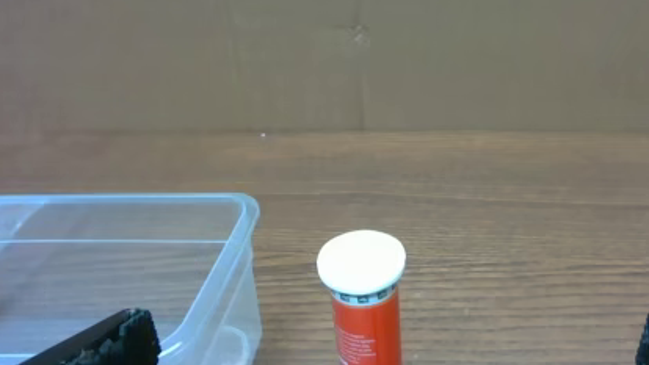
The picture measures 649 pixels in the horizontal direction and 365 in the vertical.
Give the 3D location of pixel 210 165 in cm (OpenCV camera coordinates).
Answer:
(-12.7, -2.1, 60.3)

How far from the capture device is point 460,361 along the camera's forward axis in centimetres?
31.6

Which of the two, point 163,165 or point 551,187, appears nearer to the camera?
point 551,187

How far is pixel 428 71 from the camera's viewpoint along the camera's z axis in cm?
58.3

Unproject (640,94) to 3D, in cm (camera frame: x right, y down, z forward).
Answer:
(36.3, -10.0, 53.8)

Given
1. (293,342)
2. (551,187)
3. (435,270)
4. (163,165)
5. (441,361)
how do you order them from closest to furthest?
(441,361) → (293,342) → (435,270) → (551,187) → (163,165)

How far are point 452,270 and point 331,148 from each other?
25.9 centimetres

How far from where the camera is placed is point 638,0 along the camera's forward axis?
0.491 meters

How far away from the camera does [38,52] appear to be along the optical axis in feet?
2.245

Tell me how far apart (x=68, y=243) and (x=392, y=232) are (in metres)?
0.244

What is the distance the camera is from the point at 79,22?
65.0 cm

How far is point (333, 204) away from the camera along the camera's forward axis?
496 mm

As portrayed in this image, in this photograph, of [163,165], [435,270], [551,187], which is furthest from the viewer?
[163,165]

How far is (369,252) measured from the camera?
20.2 cm

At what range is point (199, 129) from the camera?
2.264ft

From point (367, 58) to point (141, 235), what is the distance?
1.139 feet

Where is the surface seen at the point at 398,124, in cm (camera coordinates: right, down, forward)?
(9.4, -7.2, 62.6)

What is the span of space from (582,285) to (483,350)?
9.9cm

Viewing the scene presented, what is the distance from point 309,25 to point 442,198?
25.9 cm

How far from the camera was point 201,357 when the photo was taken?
0.790 feet

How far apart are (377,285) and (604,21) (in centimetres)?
47.9

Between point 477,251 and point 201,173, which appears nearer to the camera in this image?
point 477,251

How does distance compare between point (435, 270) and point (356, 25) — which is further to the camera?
point (356, 25)
